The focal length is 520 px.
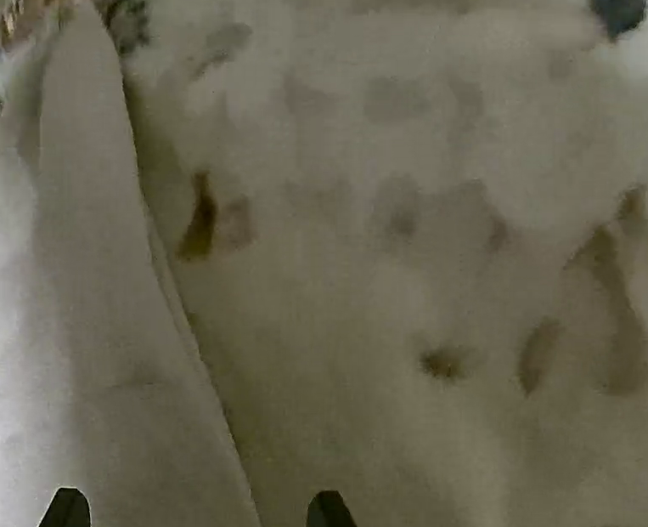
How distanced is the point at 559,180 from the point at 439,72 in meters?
0.048

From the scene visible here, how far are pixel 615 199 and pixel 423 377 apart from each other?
0.256 ft

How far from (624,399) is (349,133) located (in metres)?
0.113

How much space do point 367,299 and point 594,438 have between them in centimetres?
7.9

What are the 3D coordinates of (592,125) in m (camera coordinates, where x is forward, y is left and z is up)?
(0.136, -0.082, 0.043)

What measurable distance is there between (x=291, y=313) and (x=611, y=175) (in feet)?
0.357

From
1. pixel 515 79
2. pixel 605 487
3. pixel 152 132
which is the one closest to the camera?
pixel 605 487

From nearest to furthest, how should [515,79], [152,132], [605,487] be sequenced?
1. [605,487]
2. [515,79]
3. [152,132]

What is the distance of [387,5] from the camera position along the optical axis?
16.2cm

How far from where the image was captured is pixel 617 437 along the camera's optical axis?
0.122m

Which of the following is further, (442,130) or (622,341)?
(442,130)

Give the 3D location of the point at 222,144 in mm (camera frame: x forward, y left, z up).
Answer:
(180, 34, 43)

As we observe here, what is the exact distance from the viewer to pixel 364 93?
0.162 metres

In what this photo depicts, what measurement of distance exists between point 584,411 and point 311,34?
0.477ft

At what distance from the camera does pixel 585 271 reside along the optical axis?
133 mm

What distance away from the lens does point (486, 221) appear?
14.5cm

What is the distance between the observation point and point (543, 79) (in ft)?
0.467

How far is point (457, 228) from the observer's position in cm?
14.8

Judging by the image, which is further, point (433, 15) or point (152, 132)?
point (152, 132)

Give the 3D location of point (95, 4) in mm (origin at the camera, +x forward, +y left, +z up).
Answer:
(214, 100, 132)

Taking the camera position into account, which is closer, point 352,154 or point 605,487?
point 605,487

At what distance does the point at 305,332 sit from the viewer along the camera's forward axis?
0.526 ft

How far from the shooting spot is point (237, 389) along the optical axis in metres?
0.166
